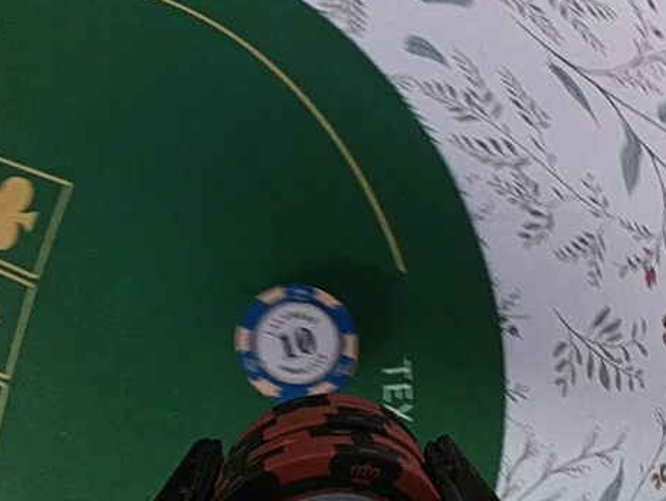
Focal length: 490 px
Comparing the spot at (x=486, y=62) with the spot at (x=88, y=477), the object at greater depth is the spot at (x=486, y=62).
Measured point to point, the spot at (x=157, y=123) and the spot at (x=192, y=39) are 4 cm apart.
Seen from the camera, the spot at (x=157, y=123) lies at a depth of 19 cm.
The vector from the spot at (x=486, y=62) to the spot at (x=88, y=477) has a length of 26 cm.
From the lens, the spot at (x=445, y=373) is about 19 cm away.
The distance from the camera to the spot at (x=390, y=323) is 19 cm.
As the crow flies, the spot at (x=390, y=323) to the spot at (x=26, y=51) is 21 cm.
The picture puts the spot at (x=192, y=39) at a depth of 20 cm.
